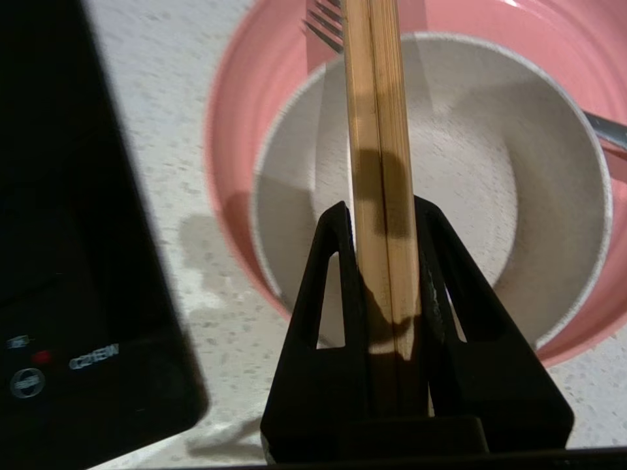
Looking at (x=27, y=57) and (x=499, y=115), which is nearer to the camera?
(x=499, y=115)

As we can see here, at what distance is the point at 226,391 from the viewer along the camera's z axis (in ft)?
0.60

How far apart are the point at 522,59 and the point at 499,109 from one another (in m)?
0.03

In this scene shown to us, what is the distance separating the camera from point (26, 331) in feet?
0.66

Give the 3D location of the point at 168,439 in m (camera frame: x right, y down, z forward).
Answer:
(-0.062, 0.088, 0.185)

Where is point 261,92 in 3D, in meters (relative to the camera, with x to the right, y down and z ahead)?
(-0.024, -0.066, 0.200)

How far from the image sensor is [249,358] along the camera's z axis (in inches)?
7.32

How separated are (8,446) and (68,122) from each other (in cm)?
15.3

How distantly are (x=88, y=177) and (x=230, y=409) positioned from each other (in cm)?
13.2

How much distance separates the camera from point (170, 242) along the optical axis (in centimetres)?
20.4

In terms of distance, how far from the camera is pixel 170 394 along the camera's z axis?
7.36 inches

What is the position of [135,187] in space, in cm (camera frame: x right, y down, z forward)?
(-8.6, -2.3, 21.3)

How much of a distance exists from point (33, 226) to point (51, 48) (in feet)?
0.32

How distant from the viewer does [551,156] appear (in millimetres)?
147

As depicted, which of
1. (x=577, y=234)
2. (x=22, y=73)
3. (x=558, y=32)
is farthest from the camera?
(x=22, y=73)

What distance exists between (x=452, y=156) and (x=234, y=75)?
102 millimetres

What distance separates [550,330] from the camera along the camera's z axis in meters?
0.12

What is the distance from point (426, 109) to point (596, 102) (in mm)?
75

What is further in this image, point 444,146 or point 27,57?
point 27,57

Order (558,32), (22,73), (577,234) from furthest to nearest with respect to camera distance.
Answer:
(22,73)
(558,32)
(577,234)

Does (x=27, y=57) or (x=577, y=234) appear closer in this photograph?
(x=577, y=234)

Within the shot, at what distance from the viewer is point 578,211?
0.446 ft

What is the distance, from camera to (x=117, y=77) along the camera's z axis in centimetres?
23.0
